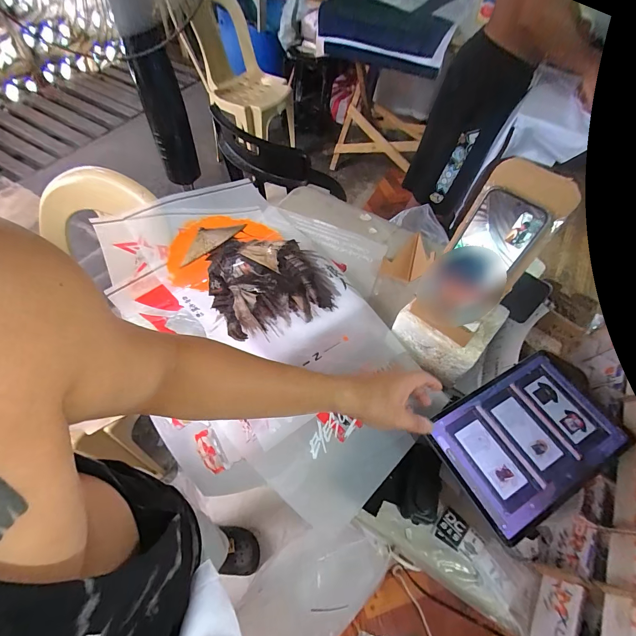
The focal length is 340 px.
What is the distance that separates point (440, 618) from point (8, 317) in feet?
4.590

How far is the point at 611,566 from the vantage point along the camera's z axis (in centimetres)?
40.5

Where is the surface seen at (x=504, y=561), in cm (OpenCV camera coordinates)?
(26.0, 34.0, 46.7)

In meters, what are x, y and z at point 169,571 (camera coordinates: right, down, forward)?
(-0.131, 0.223, 0.296)

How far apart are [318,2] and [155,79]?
141.3 centimetres

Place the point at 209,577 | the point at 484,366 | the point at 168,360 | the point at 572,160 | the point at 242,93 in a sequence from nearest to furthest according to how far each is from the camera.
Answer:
the point at 168,360 < the point at 209,577 < the point at 484,366 < the point at 572,160 < the point at 242,93

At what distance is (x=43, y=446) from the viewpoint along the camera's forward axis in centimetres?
15.5

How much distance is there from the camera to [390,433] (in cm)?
48.6

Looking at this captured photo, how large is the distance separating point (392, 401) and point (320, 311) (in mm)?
242

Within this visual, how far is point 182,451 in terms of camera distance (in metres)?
0.556

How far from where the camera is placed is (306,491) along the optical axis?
0.481 metres

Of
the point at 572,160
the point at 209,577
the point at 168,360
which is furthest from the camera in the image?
the point at 572,160

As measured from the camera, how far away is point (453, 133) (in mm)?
1153

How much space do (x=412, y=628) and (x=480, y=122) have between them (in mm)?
1597

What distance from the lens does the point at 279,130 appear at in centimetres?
249.4

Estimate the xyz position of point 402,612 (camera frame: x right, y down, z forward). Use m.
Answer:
(0.260, 0.905, 1.032)

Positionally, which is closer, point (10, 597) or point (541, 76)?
point (10, 597)

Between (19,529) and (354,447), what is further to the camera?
(354,447)

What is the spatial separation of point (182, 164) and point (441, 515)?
1.085 metres

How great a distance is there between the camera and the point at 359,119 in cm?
219.8

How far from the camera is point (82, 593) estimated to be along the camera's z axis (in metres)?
0.171

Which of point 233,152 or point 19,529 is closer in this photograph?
point 19,529

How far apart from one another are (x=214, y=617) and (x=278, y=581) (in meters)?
0.379
